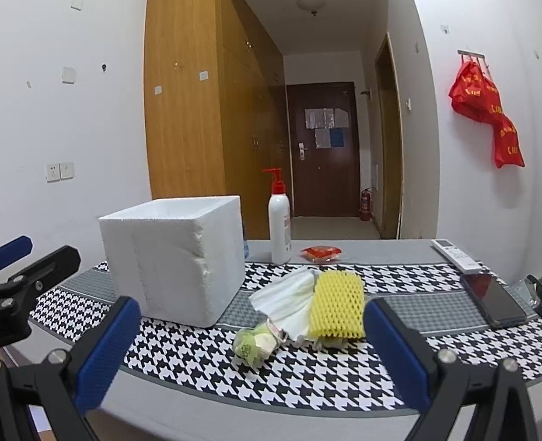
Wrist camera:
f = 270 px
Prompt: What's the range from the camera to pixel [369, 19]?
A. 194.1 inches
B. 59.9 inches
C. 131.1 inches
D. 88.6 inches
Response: D.

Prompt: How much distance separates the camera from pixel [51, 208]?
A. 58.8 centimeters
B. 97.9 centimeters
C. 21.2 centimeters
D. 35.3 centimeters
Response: B.

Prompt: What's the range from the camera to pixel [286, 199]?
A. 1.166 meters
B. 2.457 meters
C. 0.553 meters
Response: C.

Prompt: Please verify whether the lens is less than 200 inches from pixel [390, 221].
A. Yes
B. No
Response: A.

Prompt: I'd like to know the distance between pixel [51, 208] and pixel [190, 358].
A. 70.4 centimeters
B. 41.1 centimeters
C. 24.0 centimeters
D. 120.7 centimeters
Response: D.

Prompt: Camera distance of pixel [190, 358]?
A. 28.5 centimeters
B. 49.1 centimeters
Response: A.

